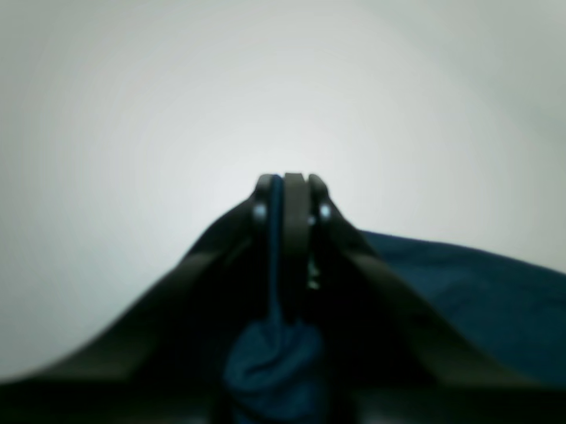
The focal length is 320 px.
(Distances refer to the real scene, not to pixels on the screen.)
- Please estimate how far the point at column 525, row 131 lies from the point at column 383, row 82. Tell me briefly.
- Somewhere around 8.7cm.
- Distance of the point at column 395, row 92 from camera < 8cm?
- no
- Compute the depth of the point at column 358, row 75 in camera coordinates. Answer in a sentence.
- I'd estimate 18.1cm.
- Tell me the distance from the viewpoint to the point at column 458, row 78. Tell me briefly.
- 18.4cm.
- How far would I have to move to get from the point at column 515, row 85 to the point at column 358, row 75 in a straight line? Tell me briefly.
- Best guess: 9.3cm.
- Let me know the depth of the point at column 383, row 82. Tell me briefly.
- Maybe 18.1cm.
